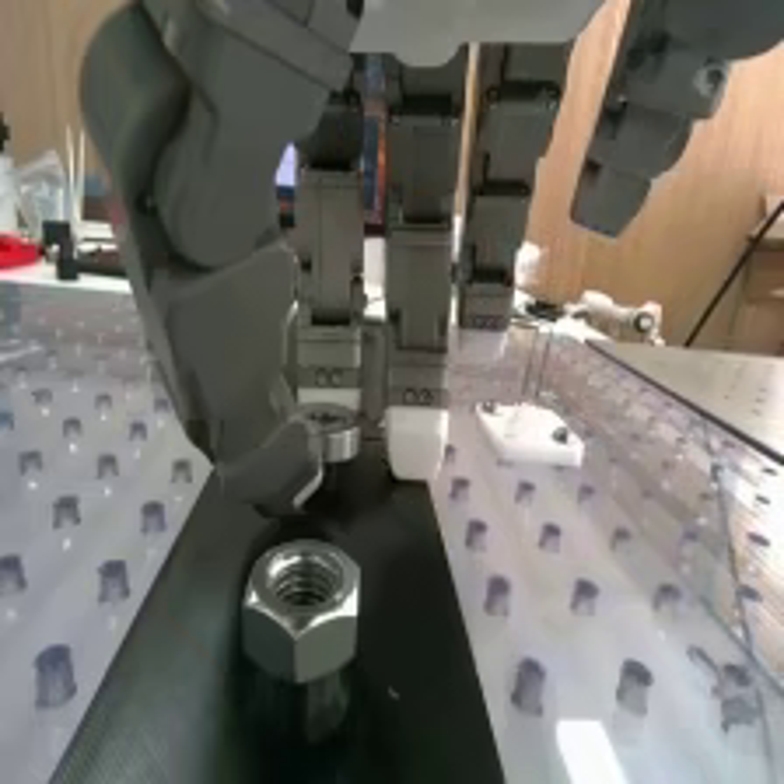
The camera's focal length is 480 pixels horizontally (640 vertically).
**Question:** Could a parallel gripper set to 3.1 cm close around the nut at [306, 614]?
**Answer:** yes

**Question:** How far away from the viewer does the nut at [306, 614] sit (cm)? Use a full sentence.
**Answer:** The range from the camera to the nut at [306, 614] is 7.4 cm.

